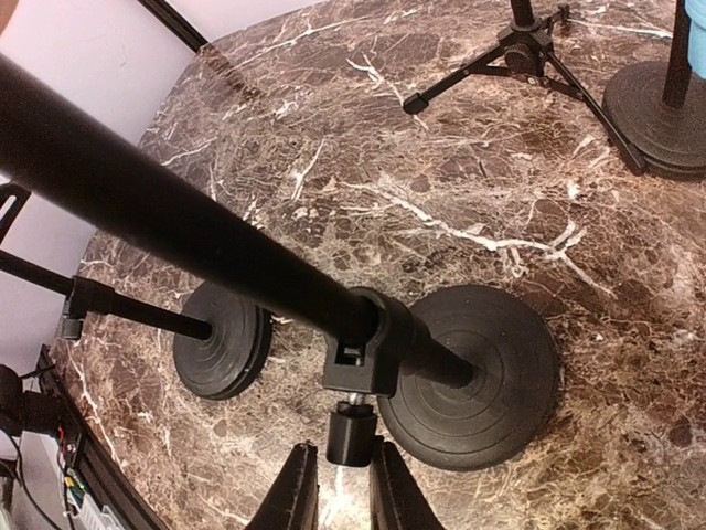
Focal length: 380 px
**Question:** Is it the surface at column 504, row 338 or the surface at column 135, row 475 that's farther from the camera? Answer in a sentence.
**Answer:** Comparing the surface at column 504, row 338 with the surface at column 135, row 475, the object at greater depth is the surface at column 135, row 475.

**Question:** Compute the depth of the surface at column 547, row 258 in camera coordinates. A rough figure will do. Answer in a sentence.
**Answer:** From the lens, the surface at column 547, row 258 is about 21cm away.

**Question:** Given 8cm, is the surface at column 285, row 516 nearer the camera than that? (yes/no)
**Answer:** yes

**Question:** Estimate the real-world distance between the surface at column 547, row 258 and the surface at column 135, row 475. A rough figure will do. Answer in a sentence.
**Answer:** The estimated distance from the surface at column 135, row 475 to the surface at column 547, row 258 is 43cm.

**Question:** how far away is the surface at column 169, row 417 from the camera in this shot
A rough figure will do. Answer in a sentence.
**Answer:** In camera coordinates, the surface at column 169, row 417 has a depth of 32cm.

**Question:** So is the surface at column 665, row 242 further from the camera than 10cm, would you say? (yes/no)
**Answer:** yes

**Question:** Tell me how far into the scene the surface at column 616, row 137 sits, measured from the camera. A rough figure will do. Answer in a sentence.
**Answer:** The distance between the lens and the surface at column 616, row 137 is 20cm.

**Question:** how far the surface at column 169, row 417 from the surface at column 504, row 338
A rough figure will do. Answer in a sentence.
**Answer:** In the real scene, the surface at column 169, row 417 and the surface at column 504, row 338 are separated by 31cm, point to point.

